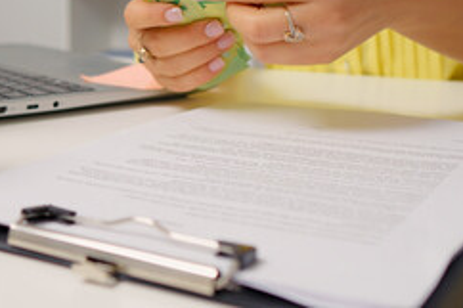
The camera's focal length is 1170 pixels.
How long would the metal clipboard clip at (125, 255) be if I held it up to a ruler? Round it. Say it as you would aloud. -> eleven centimetres
How far does the metal clipboard clip at (125, 255) lie from the point of view of this shot? Round it. Say it as you would aloud. -> fifty-one centimetres
